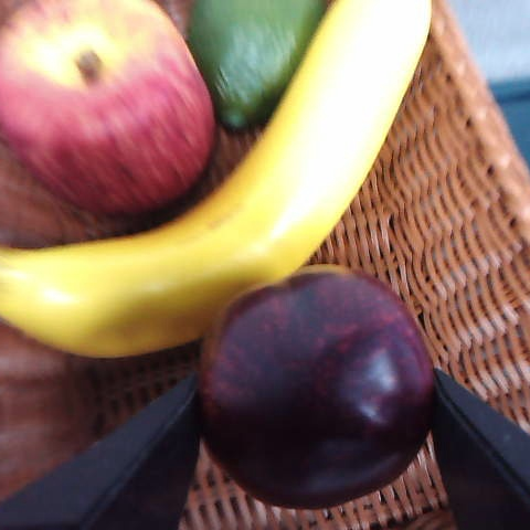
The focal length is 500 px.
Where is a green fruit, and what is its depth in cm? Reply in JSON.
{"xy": [246, 43], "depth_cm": 19.1}
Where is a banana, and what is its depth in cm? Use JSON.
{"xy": [140, 293], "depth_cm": 15.3}
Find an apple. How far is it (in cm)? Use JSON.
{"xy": [102, 99], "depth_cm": 15.2}
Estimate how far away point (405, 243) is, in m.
0.215
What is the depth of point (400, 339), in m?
0.109
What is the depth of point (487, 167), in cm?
17.9
